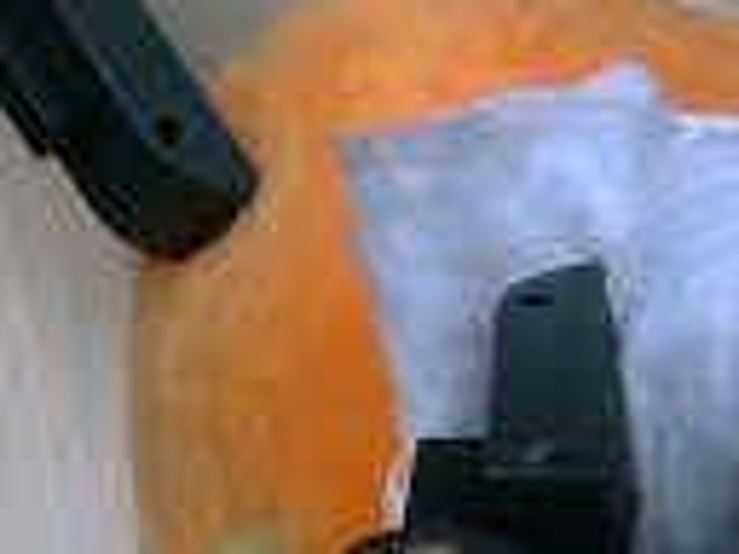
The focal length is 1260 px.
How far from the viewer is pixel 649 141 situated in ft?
0.309

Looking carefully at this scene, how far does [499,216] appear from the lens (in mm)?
94

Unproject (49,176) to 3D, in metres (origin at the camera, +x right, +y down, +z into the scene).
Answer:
(-0.068, -0.022, 0.282)

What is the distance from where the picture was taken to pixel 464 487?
0.260 feet

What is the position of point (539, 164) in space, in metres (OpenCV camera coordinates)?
(0.013, -0.009, 0.095)

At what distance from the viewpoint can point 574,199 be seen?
9.3 centimetres

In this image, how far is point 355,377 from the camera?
102 mm

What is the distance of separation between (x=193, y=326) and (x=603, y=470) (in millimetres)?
66

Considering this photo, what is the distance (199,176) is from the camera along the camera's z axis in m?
0.128

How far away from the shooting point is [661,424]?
83mm

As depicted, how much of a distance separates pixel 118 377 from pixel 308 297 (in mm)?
149

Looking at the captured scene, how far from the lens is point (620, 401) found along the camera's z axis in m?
0.078

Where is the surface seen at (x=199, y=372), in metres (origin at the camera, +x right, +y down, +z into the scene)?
(-0.016, 0.009, 0.122)

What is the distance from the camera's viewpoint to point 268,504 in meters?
0.108
